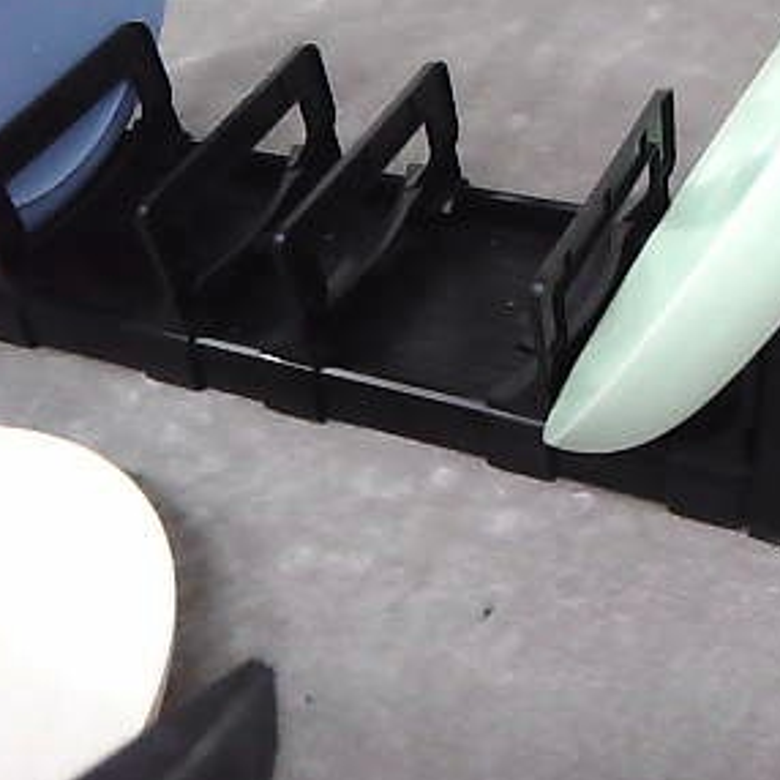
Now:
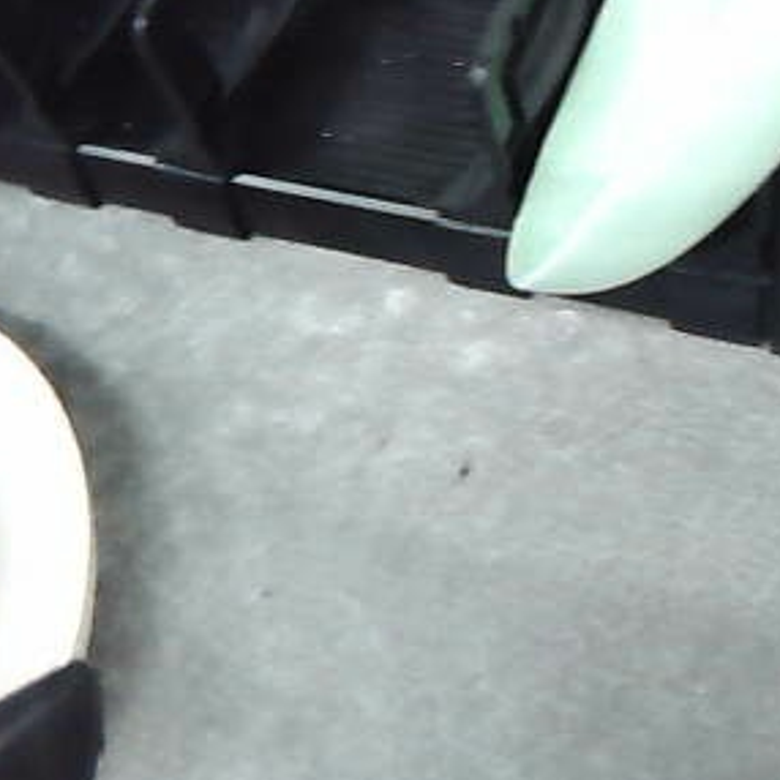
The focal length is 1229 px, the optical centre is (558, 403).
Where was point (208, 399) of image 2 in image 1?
[275, 542]
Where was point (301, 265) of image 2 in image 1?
[365, 444]
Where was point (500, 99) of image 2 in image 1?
[550, 312]
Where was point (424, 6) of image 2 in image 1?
[486, 261]
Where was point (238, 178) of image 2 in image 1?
[327, 370]
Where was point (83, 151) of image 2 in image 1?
[199, 342]
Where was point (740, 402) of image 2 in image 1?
[721, 571]
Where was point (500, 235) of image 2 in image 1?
[536, 423]
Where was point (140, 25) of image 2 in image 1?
[279, 239]
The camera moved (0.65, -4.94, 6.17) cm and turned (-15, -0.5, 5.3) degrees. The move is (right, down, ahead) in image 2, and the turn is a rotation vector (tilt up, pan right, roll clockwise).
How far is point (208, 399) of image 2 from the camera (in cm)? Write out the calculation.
Same point in image 1: (275, 542)
Lens distortion: small
With the camera's turn undone = (275, 542) rotated by (15, 0.5, -5.3) degrees = (285, 244)
Shift in y = 244 - 399 = -155 px
Pixels from centre = 244 - 403 = -159 px
Depth = (focal length * move down - pixels from centre * move ahead) / shift = (1229 * (-4.94) - (-159) * 6.17) / (-155) = (-6071.26 - (-981.03)) / (-155) = -5090.23 / (-155) = 32.8 cm
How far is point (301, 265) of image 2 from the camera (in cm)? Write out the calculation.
Same point in image 1: (365, 444)
Lens distortion: small
With the camera's turn undone = (365, 444) rotated by (15, 0.5, -5.3) degrees = (361, 136)
Shift in y = 136 - 265 = -129 px
Pixels from centre = 136 - 403 = -267 px
Depth = (focal length * move down - pixels from centre * move ahead) / shift = (1229 * (-4.94) - (-267) * 6.17) / (-129) = (-6071.26 - (-1647.39)) / (-129) = -4423.87 / (-129) = 34.3 cm
